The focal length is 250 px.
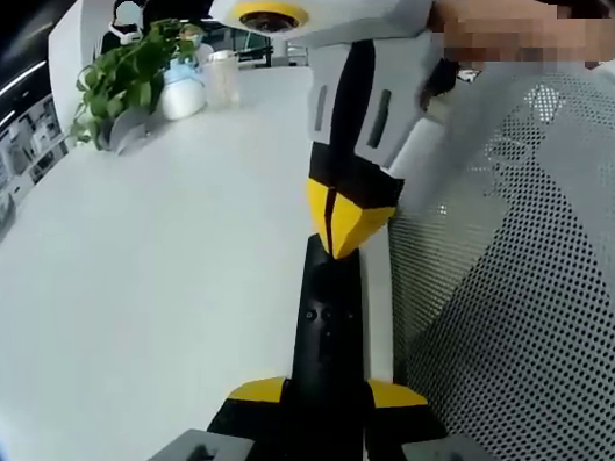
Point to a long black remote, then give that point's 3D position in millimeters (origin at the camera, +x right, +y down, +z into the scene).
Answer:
(329, 344), at (11, 60, 120)

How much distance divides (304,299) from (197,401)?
0.304 feet

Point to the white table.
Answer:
(152, 283)

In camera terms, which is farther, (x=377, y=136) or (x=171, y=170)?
(x=171, y=170)

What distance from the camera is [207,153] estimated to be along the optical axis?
32.2 centimetres

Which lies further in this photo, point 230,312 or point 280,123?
point 280,123

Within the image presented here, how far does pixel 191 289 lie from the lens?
162mm

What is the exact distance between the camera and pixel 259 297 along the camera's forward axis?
15.8 centimetres

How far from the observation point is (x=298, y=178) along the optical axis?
0.856ft

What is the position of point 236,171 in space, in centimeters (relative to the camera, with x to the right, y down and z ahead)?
(-8.5, -7.1, 27.8)

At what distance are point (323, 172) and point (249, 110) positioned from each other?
42.5 centimetres

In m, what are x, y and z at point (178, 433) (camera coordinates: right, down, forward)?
(-0.079, 0.112, 0.089)

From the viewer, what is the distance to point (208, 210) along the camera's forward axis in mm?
226

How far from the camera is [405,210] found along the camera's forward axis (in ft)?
0.652

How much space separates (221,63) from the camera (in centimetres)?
40.8

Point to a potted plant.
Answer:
(131, 74)

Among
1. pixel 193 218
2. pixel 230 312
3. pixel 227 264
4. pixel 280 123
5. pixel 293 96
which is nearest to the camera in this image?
pixel 230 312

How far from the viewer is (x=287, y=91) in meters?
0.617

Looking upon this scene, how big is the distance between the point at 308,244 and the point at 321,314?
0.060 meters

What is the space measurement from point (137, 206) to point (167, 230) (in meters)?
0.084
